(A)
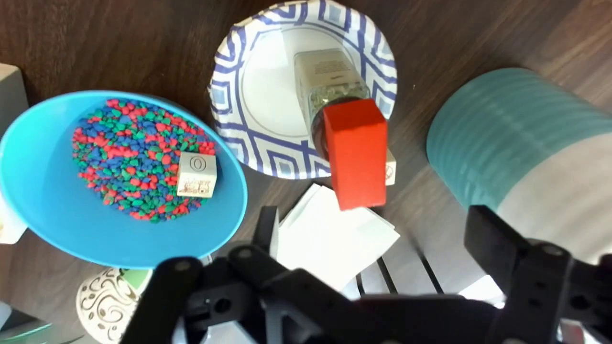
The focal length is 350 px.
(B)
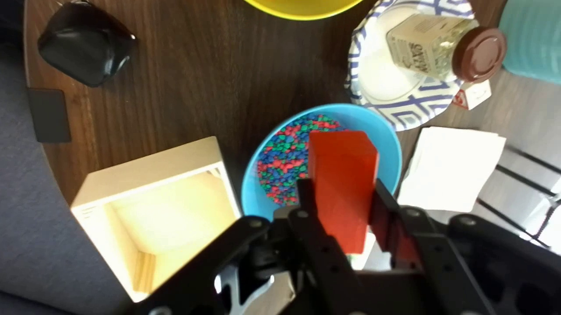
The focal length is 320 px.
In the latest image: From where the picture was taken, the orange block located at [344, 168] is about 14.9 centimetres away.
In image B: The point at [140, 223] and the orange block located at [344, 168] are 29.4 centimetres apart.
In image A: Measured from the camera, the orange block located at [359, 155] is 20.0 centimetres away.
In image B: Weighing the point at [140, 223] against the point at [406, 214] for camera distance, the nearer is the point at [406, 214].
